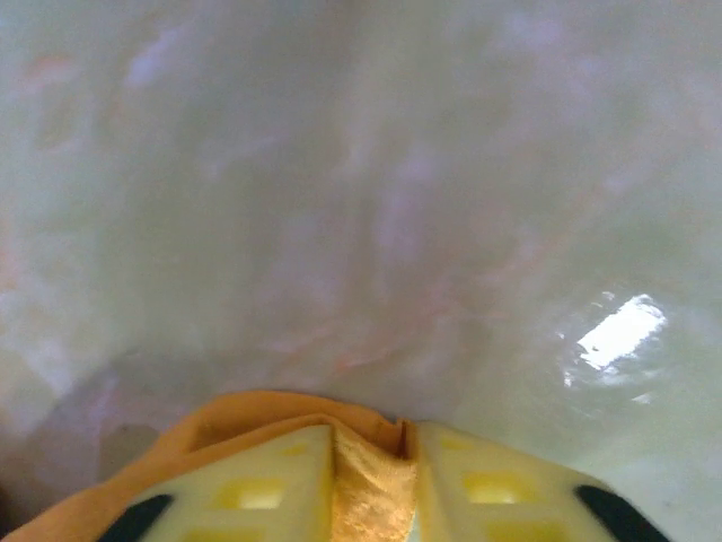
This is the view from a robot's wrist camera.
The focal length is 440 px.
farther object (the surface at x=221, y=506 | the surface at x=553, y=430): the surface at x=553, y=430
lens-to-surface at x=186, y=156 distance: 9cm
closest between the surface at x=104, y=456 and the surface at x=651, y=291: the surface at x=651, y=291
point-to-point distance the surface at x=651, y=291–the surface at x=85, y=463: 13cm
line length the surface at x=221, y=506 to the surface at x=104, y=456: 6cm
